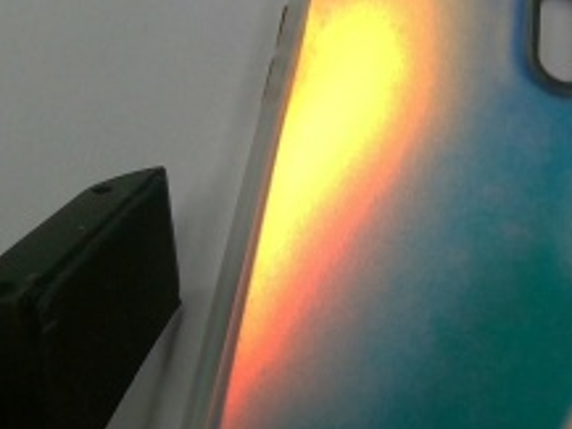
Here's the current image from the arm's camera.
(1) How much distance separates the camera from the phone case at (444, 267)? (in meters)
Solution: Depth: 0.106 m.
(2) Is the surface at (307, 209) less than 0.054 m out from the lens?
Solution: no
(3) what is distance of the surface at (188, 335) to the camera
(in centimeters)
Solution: Around 10.3 cm.
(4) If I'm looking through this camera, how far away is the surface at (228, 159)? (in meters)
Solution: Depth: 0.115 m.
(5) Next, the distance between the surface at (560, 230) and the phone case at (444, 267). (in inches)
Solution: It's about 1.0 in.
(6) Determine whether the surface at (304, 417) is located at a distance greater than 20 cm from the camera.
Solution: no
